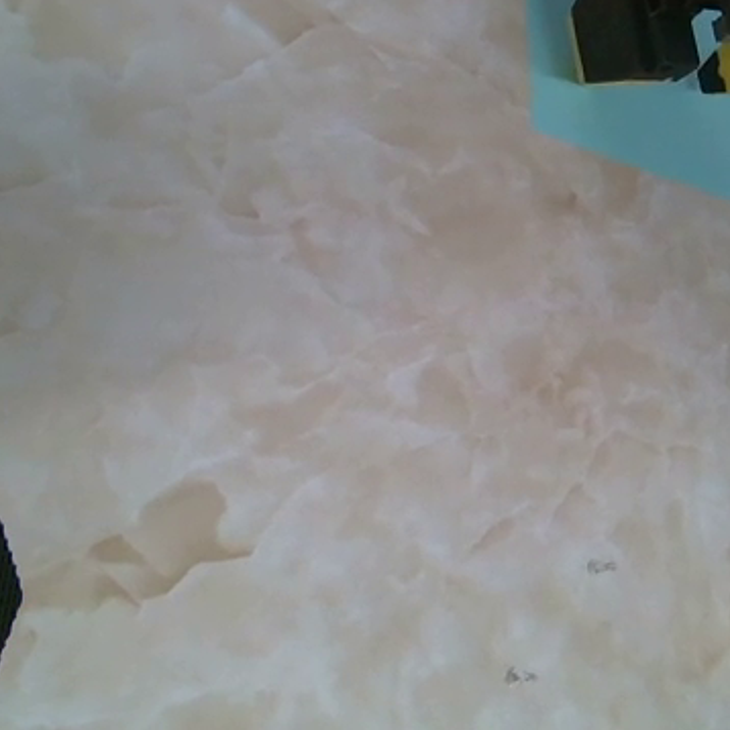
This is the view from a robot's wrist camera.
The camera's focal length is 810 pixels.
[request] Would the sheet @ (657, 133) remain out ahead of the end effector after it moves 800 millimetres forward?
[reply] no
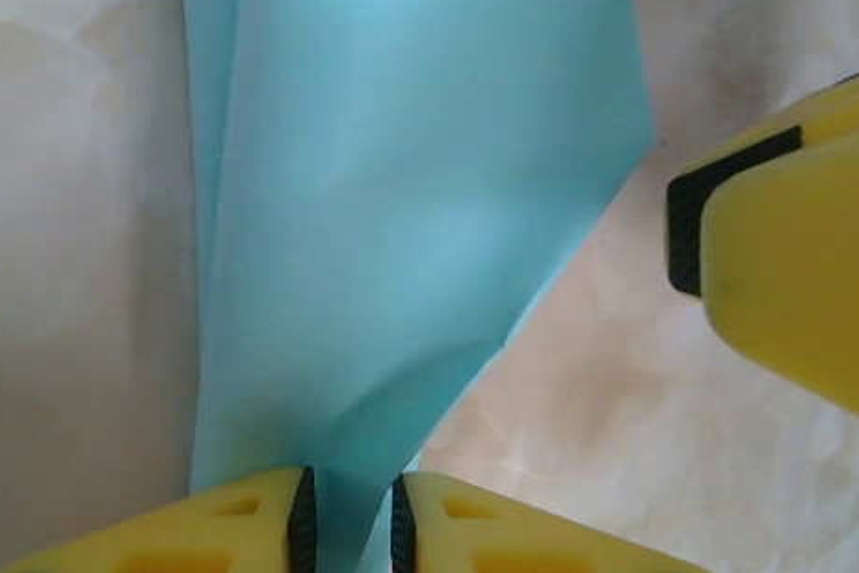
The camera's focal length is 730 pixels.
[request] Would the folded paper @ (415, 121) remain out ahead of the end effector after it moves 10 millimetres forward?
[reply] yes
